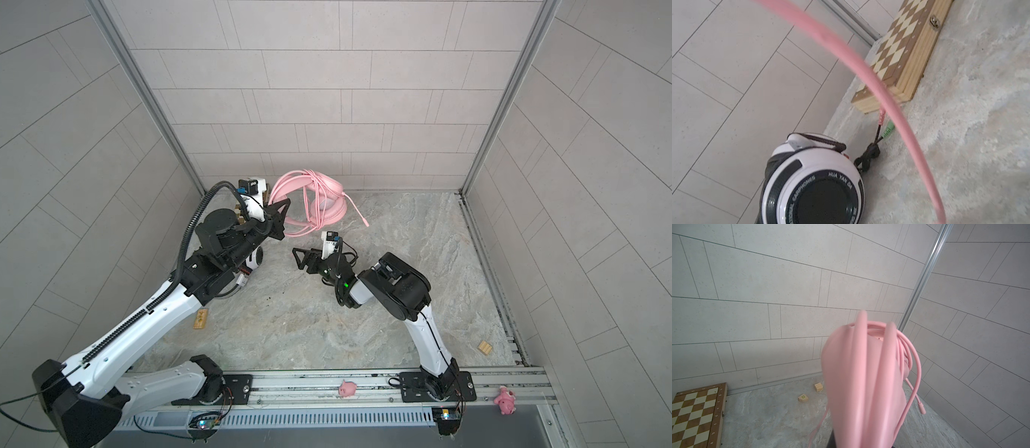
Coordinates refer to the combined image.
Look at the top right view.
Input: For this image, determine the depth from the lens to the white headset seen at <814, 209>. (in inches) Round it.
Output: 10 in
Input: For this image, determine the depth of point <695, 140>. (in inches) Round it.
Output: 21 in
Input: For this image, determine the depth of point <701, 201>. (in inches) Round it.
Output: 21 in
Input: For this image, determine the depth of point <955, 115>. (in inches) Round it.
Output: 10 in
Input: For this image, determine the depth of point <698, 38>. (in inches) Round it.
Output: 22 in
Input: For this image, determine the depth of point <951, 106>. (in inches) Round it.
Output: 10 in
